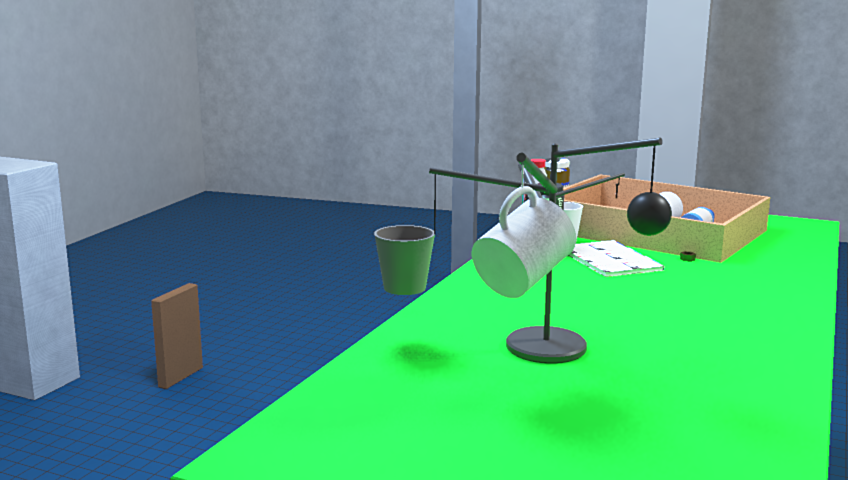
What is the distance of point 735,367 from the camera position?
4.172 feet

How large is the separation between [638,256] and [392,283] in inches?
25.36

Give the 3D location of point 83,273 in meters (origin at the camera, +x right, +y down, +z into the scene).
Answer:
(-1.440, 0.142, 3.841)

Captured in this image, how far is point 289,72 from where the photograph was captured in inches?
197.72

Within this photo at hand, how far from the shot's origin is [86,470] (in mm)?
2291

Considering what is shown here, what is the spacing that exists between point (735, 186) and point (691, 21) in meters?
1.24

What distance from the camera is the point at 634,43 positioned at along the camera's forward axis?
4425 mm

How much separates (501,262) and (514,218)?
2.40 inches

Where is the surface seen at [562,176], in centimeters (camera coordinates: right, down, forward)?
(31.5, -14.4, 206.4)

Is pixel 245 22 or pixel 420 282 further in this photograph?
pixel 245 22

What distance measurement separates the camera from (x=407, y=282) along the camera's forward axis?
1.30 metres

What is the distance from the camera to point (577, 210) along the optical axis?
182.4cm

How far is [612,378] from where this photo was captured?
4.049 feet

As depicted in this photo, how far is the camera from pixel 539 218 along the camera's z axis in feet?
3.78

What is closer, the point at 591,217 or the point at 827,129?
the point at 591,217

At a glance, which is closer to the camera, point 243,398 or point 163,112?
point 243,398

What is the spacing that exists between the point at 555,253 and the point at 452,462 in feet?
0.99
